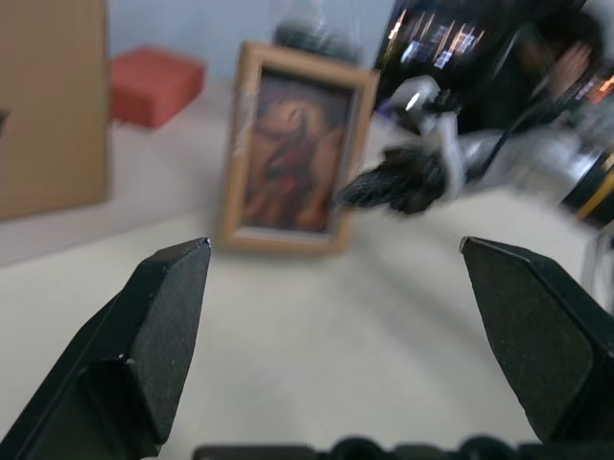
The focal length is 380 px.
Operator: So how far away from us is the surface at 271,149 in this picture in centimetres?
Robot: 32.0
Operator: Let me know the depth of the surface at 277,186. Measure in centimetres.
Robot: 32.9
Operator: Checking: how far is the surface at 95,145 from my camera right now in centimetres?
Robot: 30.8
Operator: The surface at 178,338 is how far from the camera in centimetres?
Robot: 7.8
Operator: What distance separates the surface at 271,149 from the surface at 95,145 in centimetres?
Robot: 14.5
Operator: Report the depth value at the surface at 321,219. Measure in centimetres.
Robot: 34.8
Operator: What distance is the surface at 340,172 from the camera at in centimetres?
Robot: 34.3
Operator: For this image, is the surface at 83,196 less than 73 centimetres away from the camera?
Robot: Yes
